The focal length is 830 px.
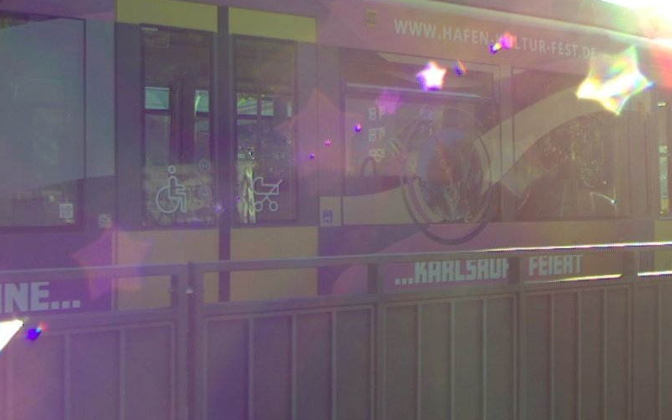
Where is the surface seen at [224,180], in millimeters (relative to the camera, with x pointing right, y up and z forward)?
(-769, 194, 5607)

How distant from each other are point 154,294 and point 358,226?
1687 mm

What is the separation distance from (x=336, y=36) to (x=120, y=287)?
2376mm

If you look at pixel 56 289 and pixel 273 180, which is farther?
pixel 273 180

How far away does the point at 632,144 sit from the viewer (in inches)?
326

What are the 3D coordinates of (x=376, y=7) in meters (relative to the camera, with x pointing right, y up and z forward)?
(0.30, 1.48, 6.32)

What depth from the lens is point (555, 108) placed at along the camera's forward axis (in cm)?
744

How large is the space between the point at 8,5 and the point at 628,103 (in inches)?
231

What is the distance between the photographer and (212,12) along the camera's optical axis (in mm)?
5458

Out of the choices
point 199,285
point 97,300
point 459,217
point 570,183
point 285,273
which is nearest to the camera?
point 97,300

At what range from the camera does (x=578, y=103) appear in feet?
25.3

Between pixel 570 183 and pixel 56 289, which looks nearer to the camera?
pixel 56 289

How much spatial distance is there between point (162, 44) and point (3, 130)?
3.11m

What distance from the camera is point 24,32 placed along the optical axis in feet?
15.5

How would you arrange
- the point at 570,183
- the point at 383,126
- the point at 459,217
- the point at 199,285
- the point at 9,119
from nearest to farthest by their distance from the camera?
1. the point at 9,119
2. the point at 199,285
3. the point at 383,126
4. the point at 459,217
5. the point at 570,183

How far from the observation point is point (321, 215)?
5.98m

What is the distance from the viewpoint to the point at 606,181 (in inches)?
323

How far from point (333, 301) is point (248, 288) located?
746 mm

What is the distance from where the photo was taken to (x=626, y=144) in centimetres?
817

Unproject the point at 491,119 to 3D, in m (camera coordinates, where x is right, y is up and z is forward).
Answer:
(1.27, 0.73, 7.01)

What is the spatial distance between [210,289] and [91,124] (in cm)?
131

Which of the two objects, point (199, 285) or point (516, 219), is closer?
point (199, 285)

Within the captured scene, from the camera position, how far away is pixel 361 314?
6136 millimetres
